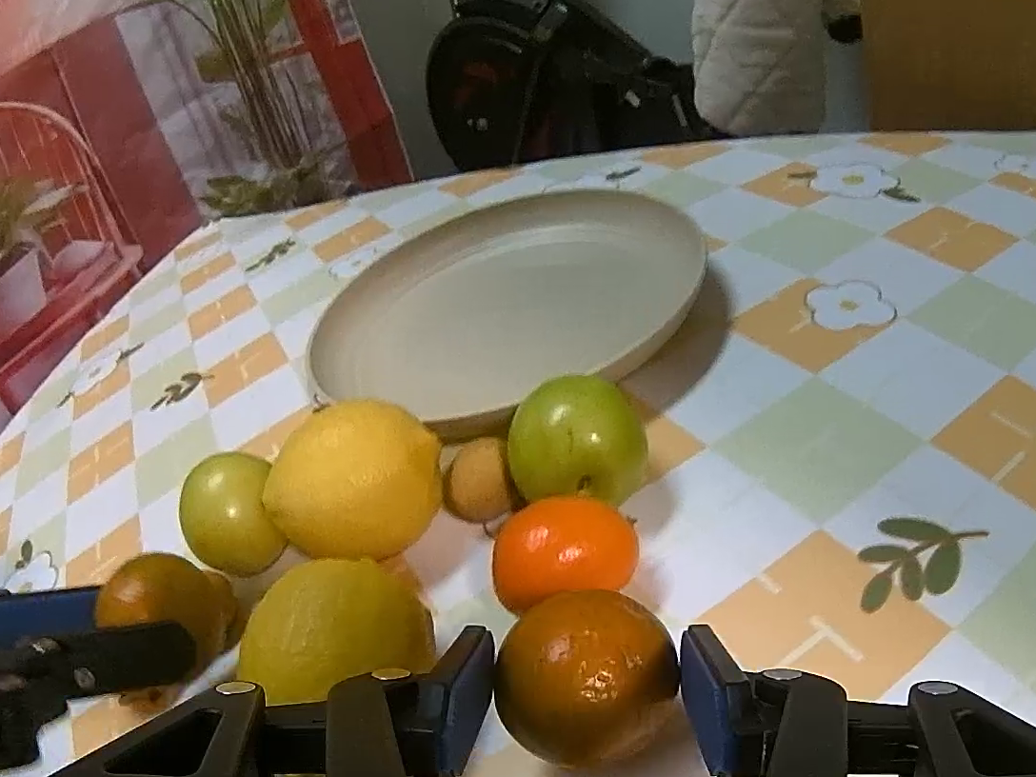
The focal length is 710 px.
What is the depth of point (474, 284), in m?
0.373
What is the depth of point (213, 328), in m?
0.449
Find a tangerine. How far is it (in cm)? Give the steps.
Position in the image: (565, 548)
Opposite edges: (491, 565), (636, 531)
Size in pixels = √((636 − 491)² + (565 − 531)²) = 149 px
Physical size ≈ 4.4 cm
Depth = focal length × physical size ÷ size in pixels = 710 × 4.4 ÷ 149 = 21.0 cm
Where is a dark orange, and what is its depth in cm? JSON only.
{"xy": [587, 688], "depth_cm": 14.0}
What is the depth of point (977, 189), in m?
0.357
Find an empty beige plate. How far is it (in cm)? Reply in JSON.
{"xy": [507, 307], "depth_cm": 35.3}
